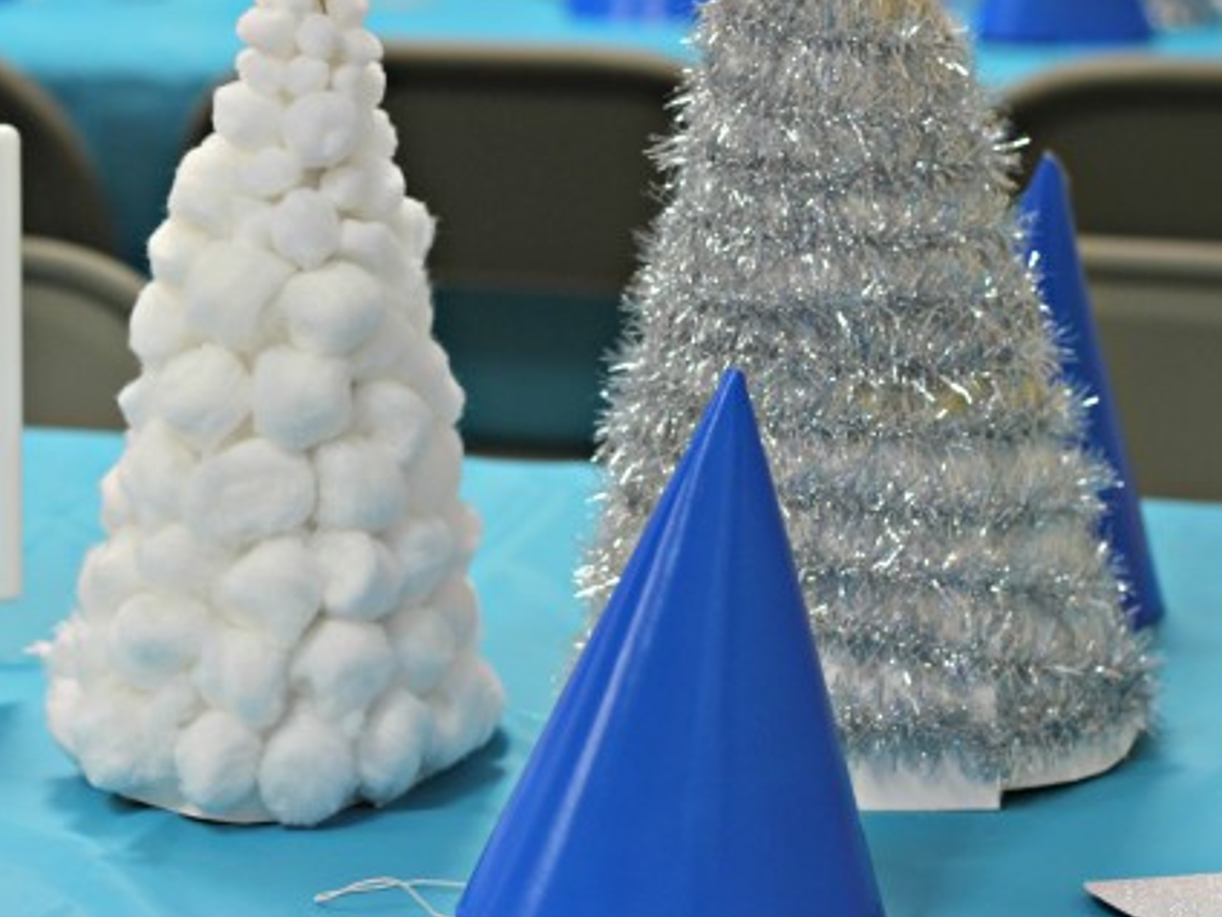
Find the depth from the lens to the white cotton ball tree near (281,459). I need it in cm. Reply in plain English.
Estimated at 149 cm.
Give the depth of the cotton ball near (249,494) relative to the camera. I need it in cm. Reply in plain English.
148 cm from the camera.
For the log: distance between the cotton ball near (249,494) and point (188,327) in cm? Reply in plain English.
They're about 6 cm apart.
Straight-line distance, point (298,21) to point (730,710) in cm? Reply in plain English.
About 29 cm.
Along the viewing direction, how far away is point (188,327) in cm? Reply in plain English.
Point (188,327) sits about 151 cm away.
